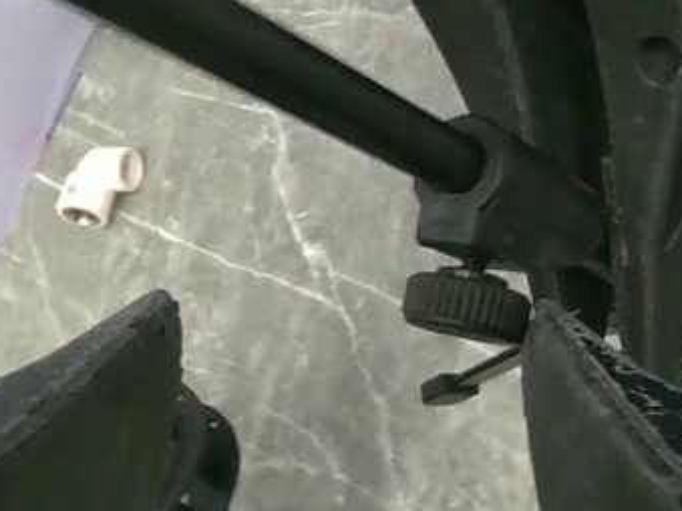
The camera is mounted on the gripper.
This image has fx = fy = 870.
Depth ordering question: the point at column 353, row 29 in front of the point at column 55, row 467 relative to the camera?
No

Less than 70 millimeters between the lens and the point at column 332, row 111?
No

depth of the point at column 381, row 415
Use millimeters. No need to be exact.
523 millimeters

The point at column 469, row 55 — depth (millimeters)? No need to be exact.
175 millimeters

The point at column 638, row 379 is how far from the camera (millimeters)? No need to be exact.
104 millimeters

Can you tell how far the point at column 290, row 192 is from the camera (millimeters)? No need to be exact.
621 millimeters

